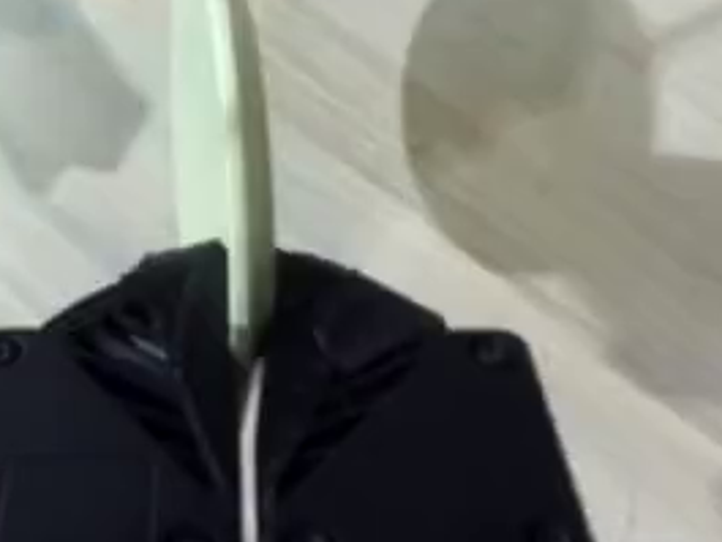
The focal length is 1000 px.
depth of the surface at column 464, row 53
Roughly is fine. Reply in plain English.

Relative to the camera, the surface at column 464, row 53 sits at a depth of 0.37 m.

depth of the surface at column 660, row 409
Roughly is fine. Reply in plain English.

Relative to the camera, the surface at column 660, row 409 sits at a depth of 0.37 m.

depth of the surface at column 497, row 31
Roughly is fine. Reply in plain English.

Relative to the camera, the surface at column 497, row 31 sits at a depth of 0.36 m.

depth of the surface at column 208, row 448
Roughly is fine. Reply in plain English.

Relative to the camera, the surface at column 208, row 448 sits at a depth of 0.13 m.

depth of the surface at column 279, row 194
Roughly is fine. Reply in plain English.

Relative to the camera, the surface at column 279, row 194 sits at a depth of 0.41 m.

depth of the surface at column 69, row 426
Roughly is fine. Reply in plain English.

Relative to the camera, the surface at column 69, row 426 sits at a depth of 0.13 m.

